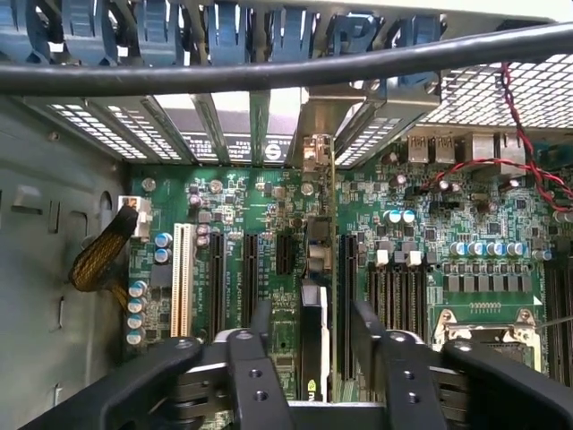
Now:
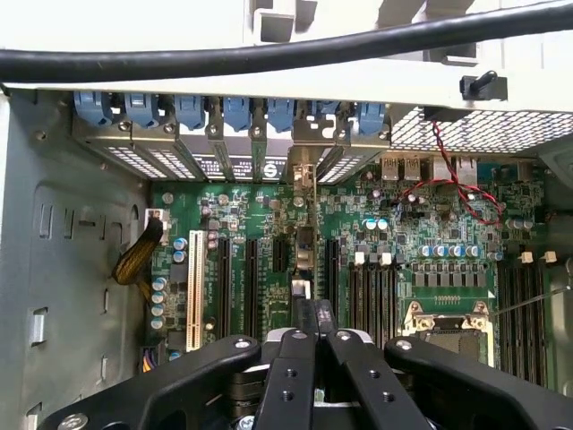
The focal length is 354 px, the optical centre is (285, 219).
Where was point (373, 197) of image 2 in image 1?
[398, 184]
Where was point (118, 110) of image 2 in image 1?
[60, 47]
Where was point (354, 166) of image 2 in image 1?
[383, 138]
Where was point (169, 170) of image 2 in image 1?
[147, 147]
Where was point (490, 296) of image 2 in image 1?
[536, 302]
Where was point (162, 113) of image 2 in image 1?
[124, 52]
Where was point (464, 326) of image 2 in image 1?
[506, 339]
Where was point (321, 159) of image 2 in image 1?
[341, 129]
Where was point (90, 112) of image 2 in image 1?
[13, 44]
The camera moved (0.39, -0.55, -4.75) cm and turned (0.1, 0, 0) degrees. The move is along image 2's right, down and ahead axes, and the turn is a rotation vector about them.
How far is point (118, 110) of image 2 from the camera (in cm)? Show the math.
In image 1: (60, 47)
Lens distortion: small
Without the rotation = (60, 47) rotated by (-0.1, 0, 0) degrees = (60, 48)
Shift in y = 48 - 110 = -62 px
Pixels from centre = 48 - 219 = -171 px
Depth = (focal length × move down - pixels from centre × move ahead) / shift = (354 × (-0.55) - (-171) × (-4.75)) / (-62) = (-194.7 - 812.25) / (-62) = -1006.95 / (-62) = 16.2 cm
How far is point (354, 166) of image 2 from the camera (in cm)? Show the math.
In image 1: (383, 138)
Lens distortion: small
Without the rotation = (383, 138) rotated by (-0.1, 0, 0) degrees = (383, 139)
Shift in x = 383 - 354 = 29 px
Pixels from centre = 383 - 285 = 98 px
Depth = (focal length × move right - pixels from centre × move ahead) / shift = (354 × 0.39 - 98 × (-4.75)) / 29 = (138.06 - (-465.5)) / 29 = 603.56 / 29 = 20.8 cm
